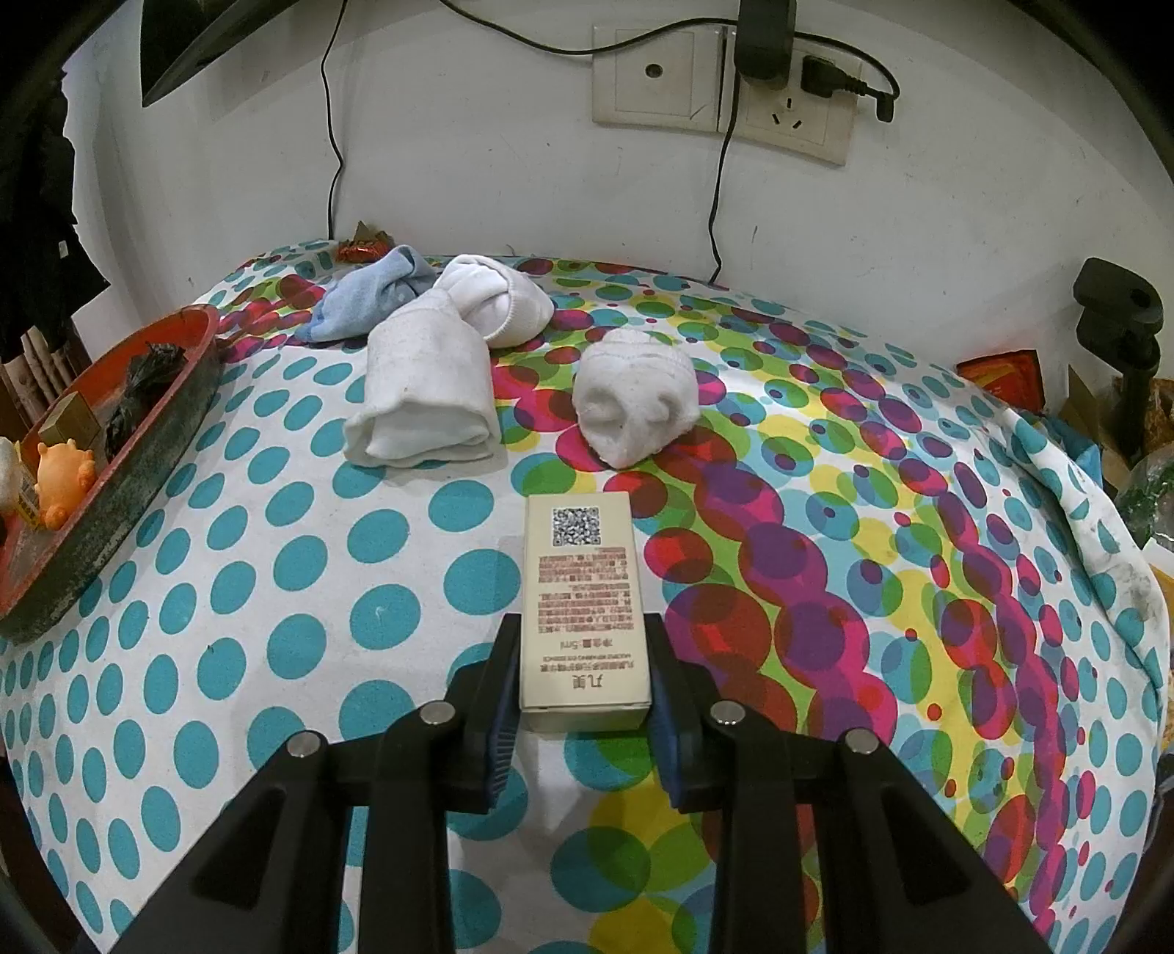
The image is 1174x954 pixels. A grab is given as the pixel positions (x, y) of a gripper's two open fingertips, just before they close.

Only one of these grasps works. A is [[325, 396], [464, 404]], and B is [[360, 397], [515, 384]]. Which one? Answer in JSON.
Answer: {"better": "B", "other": "finger_hits_object"}

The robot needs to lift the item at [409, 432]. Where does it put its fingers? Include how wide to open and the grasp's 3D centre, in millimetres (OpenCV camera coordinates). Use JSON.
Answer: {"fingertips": [[361, 390], [517, 386]], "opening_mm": 70, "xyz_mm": [-59, -49, 174]}

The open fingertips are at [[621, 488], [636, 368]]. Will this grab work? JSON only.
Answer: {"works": true}

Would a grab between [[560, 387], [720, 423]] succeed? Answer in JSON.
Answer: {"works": true}

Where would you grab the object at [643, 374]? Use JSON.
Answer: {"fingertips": [[547, 410], [721, 430]]}

